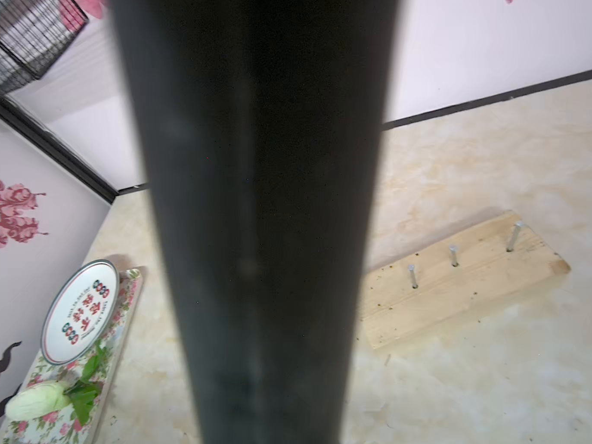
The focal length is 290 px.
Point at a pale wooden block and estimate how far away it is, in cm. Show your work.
Pixel: (399, 311)
Endpoints: (441, 241), (472, 311)
Span in the image = √((472 - 441)² + (311 - 241)²) = 77 px
Real span ≈ 8.0 cm
Depth = focal length × real span / span in the image = 290 × 8.0 / 77 = 30.1 cm
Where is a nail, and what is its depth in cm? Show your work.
Pixel: (520, 225)
Endpoints: (507, 251), (521, 221)
Span in the image = √((521 - 507)² + (251 - 221)²) = 33 px
Real span ≈ 3.5 cm
Depth = focal length × real span / span in the image = 290 × 3.5 / 33 = 30.8 cm
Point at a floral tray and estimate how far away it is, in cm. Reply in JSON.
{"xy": [52, 434], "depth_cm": 48.1}
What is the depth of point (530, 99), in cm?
43.7
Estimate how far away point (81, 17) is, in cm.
45.3
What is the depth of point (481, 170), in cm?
41.2
